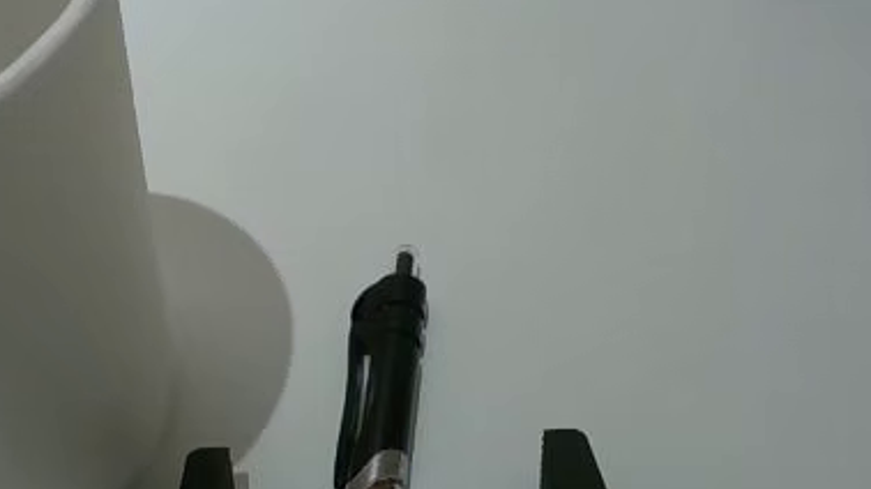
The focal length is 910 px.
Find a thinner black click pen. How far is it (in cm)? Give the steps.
Pixel: (385, 333)
Opposite edges: (338, 455), (409, 462)
Apparent size = √((409 − 338)² + (462 − 455)²) = 71 px
True size ≈ 1.4 cm
Depth = focal length × true size / apparent size = 910 × 1.4 / 71 = 17.9 cm
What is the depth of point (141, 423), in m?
0.170
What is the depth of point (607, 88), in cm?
25.1
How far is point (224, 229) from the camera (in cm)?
22.4
